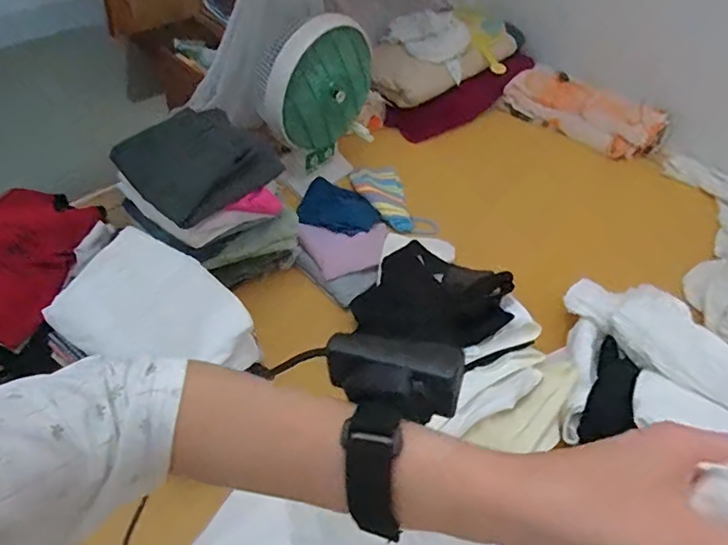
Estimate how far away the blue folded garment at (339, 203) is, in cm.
130.0
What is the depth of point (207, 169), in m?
0.98
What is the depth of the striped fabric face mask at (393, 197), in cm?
136.0
